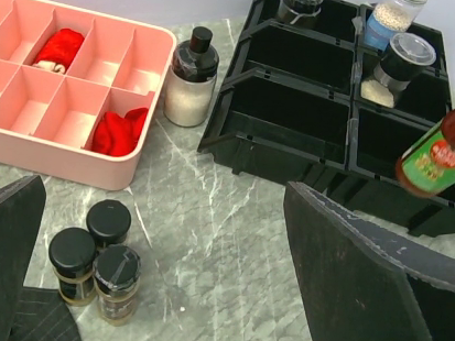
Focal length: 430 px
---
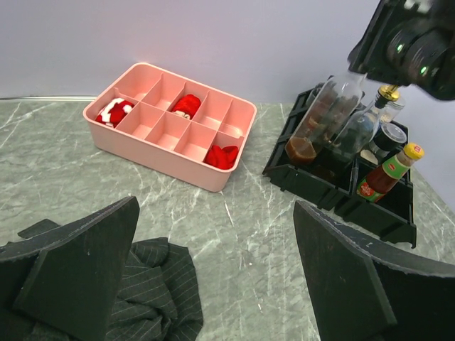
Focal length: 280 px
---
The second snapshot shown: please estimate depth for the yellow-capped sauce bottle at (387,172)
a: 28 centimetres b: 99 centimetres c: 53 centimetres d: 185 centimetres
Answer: c: 53 centimetres
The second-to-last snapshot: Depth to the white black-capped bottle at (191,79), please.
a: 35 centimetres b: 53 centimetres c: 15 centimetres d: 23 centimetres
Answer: b: 53 centimetres
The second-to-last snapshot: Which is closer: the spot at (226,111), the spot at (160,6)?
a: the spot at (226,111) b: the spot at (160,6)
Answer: a: the spot at (226,111)
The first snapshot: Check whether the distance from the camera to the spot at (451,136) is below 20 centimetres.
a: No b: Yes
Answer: a: No
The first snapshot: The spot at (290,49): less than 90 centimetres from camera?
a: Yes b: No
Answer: a: Yes
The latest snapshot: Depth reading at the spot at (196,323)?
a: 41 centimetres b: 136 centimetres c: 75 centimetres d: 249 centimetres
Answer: a: 41 centimetres
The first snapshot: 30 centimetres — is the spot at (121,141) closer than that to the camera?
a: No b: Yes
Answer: a: No
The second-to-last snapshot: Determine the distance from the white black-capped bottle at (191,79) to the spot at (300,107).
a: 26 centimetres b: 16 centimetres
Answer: b: 16 centimetres
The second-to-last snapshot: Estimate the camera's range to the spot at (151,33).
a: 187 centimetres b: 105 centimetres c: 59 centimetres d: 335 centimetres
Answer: c: 59 centimetres
